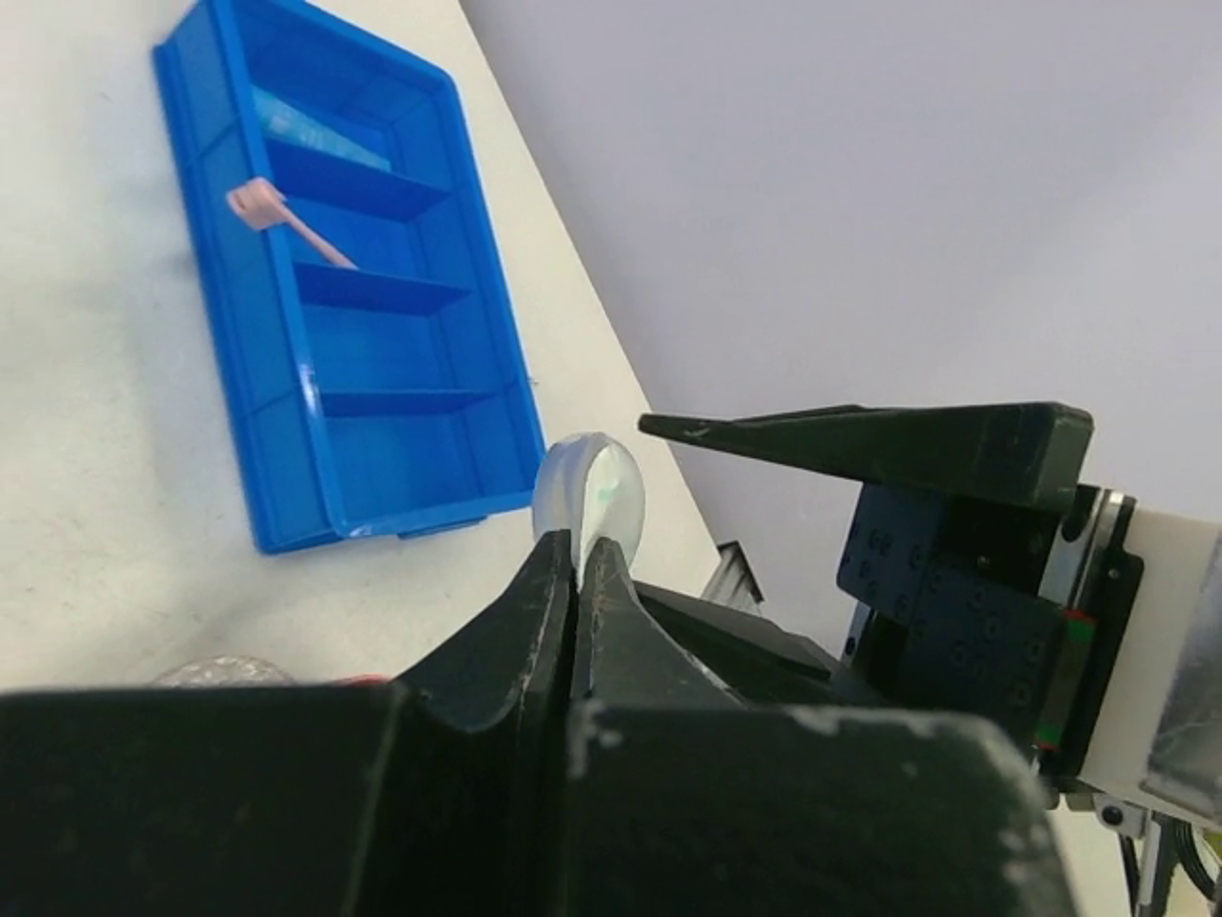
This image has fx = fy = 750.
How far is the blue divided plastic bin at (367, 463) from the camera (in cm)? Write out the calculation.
True size ≈ 20.8 cm
Edges: (205, 290), (489, 230)
Size in the image = √((489 − 205)² + (290 − 230)²) = 290 px
Distance from the camera = focal length × true size / size in the image = 750 × 20.8 / 290 = 53.8 cm
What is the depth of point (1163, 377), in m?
0.69
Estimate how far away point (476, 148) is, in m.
0.73
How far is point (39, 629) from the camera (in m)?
0.35
